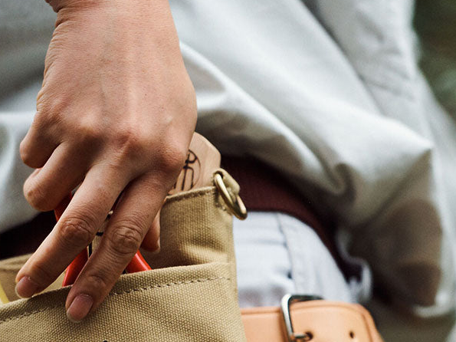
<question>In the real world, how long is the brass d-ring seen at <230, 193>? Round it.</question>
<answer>Around 3 cm.</answer>
